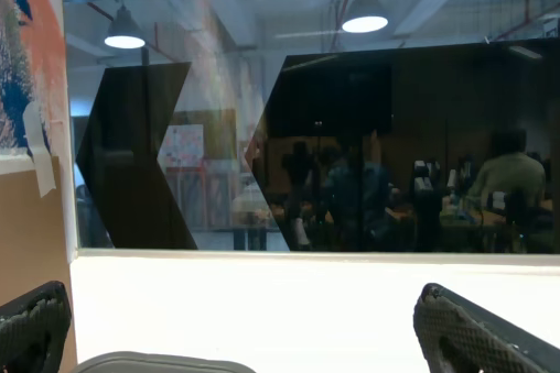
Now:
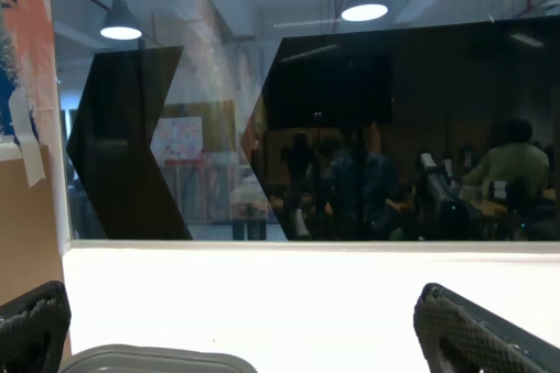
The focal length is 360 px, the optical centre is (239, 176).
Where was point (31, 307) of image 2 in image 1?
on the gripper
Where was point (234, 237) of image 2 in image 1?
[235, 245]
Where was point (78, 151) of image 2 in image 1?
[87, 161]
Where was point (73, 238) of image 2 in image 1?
[80, 246]
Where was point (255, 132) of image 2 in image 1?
[256, 140]
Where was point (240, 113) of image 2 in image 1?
[241, 121]
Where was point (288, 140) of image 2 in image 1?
[288, 148]
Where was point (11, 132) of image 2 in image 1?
[25, 144]
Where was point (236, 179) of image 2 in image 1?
[237, 187]
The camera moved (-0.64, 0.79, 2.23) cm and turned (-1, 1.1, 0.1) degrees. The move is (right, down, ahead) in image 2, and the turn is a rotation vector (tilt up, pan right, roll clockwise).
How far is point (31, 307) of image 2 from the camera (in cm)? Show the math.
Match in image 1: it moves with the camera, so can't triangulate
Estimated depth ≈ 8.1 cm
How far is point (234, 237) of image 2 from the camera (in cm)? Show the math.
Match in image 1: (235, 245)
Lens distortion: small
Corrected for the turn = (235, 245) rotated by (1, -1.1, -0.1) degrees = (228, 239)
Disparity in x = 228 - 234 = -6 px, too small to triangulate
Estimated depth ≈ 76.8 cm
